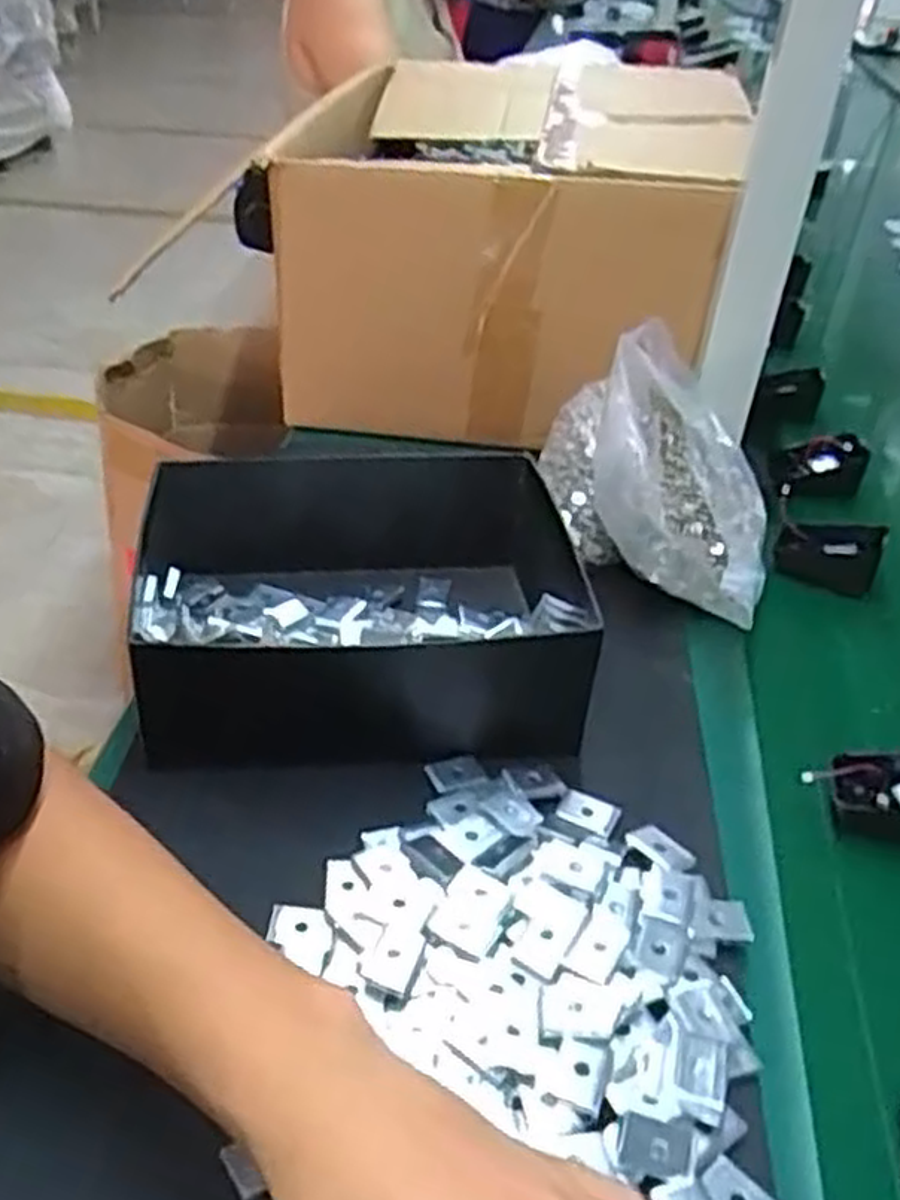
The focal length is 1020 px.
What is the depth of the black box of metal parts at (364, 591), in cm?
56.2
